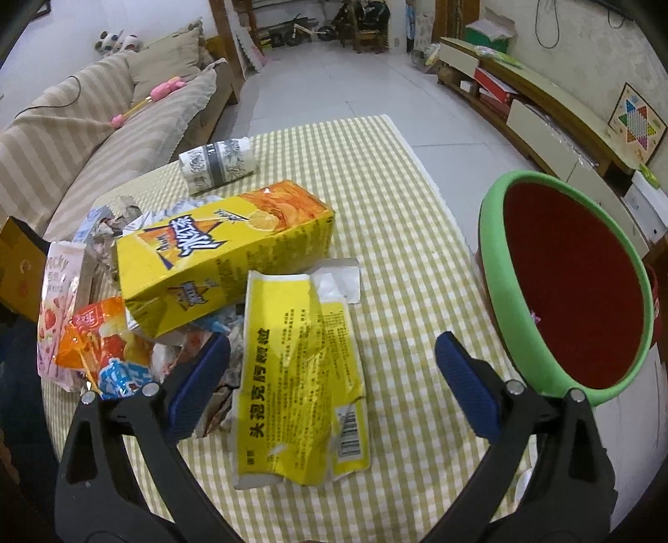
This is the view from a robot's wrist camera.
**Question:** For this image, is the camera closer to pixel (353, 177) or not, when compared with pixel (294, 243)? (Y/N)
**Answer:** N

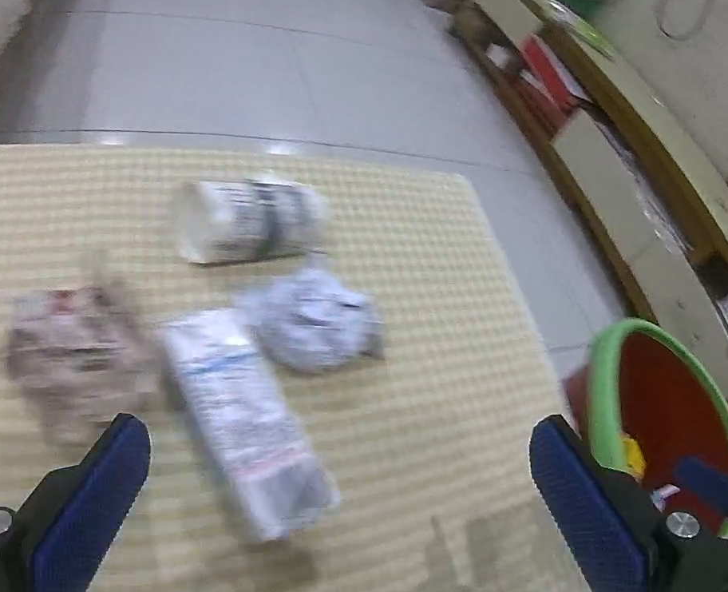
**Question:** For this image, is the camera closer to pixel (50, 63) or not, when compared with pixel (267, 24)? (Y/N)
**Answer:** Y

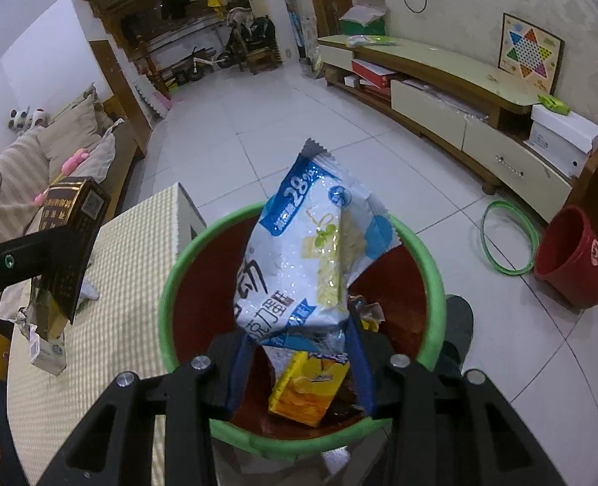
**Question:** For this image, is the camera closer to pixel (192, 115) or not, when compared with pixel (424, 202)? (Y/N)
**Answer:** N

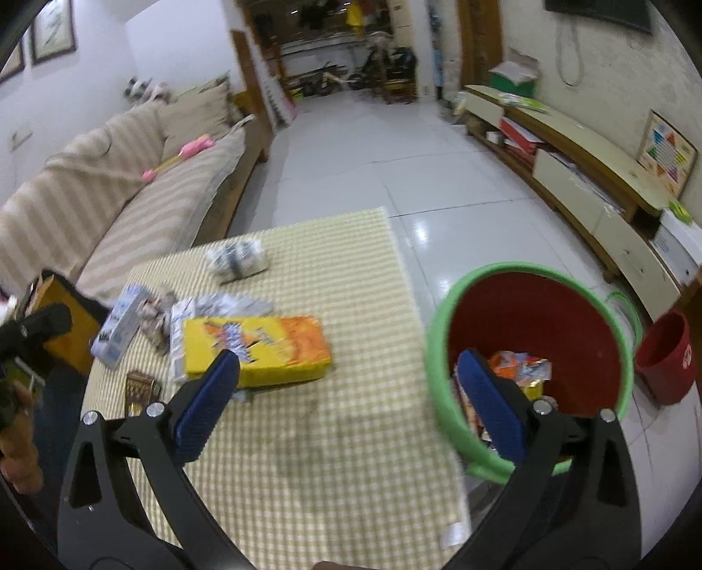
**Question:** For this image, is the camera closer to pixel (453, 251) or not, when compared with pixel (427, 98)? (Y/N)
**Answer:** Y

